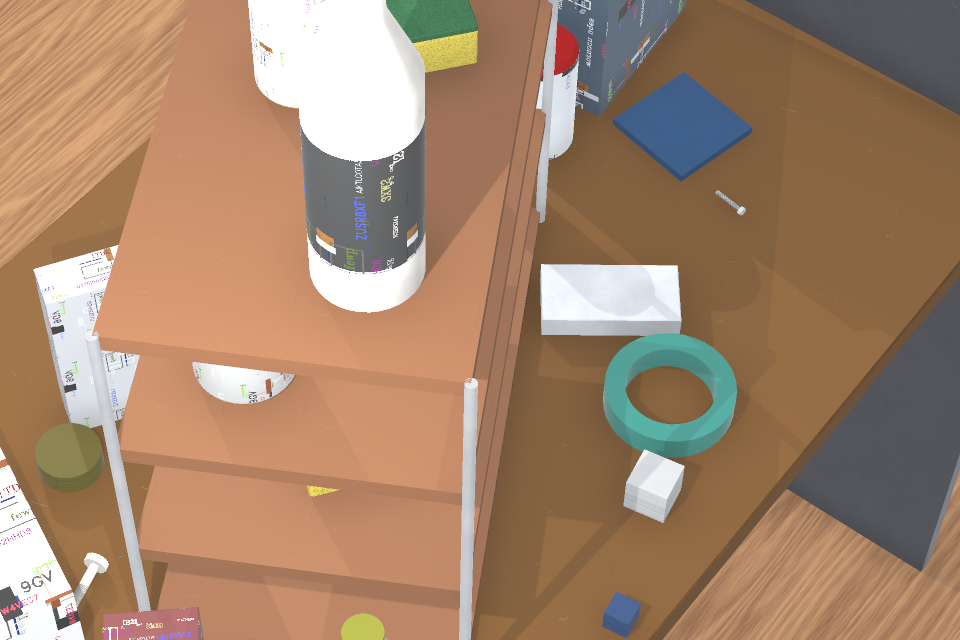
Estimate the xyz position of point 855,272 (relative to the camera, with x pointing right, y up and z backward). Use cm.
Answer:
(32.9, 4.2, -206.3)

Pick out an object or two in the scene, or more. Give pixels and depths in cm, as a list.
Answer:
- bolt [93,568]: 185.7 cm

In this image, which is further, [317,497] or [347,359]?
[317,497]

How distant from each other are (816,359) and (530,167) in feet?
0.98

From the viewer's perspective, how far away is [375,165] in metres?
1.41

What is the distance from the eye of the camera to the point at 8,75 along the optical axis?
10.348 ft

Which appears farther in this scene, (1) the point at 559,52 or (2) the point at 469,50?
(1) the point at 559,52

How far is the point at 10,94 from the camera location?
313.4 cm

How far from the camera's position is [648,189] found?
2.12 metres

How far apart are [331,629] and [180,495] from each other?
174 mm

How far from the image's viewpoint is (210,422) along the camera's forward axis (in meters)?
1.62

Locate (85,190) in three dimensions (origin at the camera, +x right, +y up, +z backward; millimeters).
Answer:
(-508, 167, -3037)

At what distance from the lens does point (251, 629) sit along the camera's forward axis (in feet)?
5.99

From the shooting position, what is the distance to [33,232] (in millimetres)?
2995

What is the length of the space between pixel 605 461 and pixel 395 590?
29.4 centimetres

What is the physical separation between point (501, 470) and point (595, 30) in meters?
0.41

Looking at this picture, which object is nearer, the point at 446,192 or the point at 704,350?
the point at 446,192

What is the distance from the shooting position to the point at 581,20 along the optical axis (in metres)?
2.08
